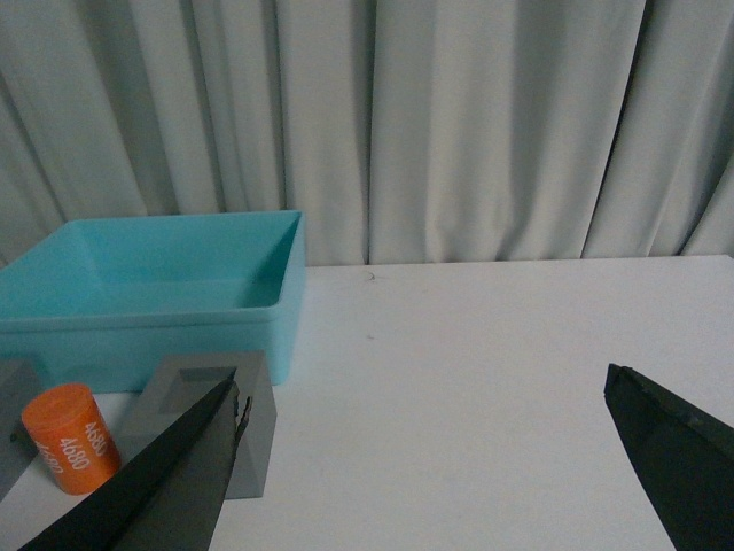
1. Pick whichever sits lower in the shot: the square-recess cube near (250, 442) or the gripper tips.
the square-recess cube near (250, 442)
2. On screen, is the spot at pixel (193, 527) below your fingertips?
yes
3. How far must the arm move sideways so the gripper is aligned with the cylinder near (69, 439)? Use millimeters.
232 mm left
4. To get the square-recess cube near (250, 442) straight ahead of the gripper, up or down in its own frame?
down
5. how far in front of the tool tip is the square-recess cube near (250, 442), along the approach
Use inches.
6.1 in
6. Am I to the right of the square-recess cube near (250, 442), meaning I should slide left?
yes
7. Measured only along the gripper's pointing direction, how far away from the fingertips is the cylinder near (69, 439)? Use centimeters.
15.8 cm
